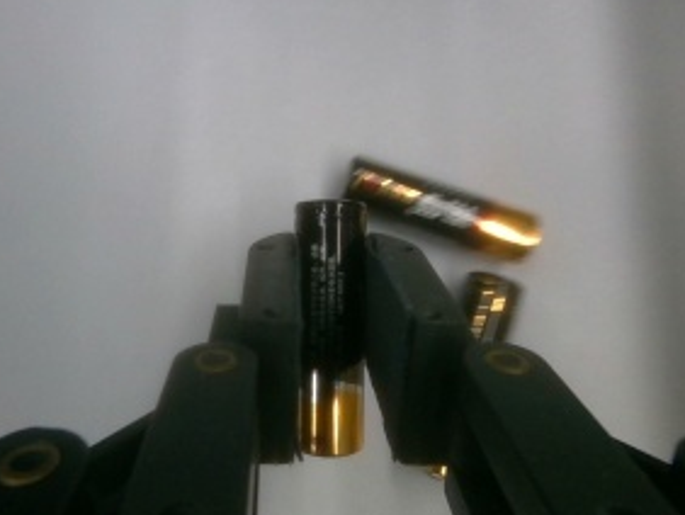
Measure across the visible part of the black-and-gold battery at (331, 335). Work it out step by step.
True size ≈ 4.4 cm
Edge pixels: (331, 200), (331, 455)
Size in the image = 455 - 200 = 255 px
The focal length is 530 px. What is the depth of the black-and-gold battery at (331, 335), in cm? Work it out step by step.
Depth = focal length × true size / size in the image = 530 × 4.4 / 255 = 9.1 cm
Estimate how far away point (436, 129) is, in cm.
14.5
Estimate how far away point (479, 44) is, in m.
0.150
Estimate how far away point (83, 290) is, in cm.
13.1
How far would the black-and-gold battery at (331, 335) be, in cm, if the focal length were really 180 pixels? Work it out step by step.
Depth = focal length × true size / size in the image = 180 × 4.4 / 255 = 3.1 cm
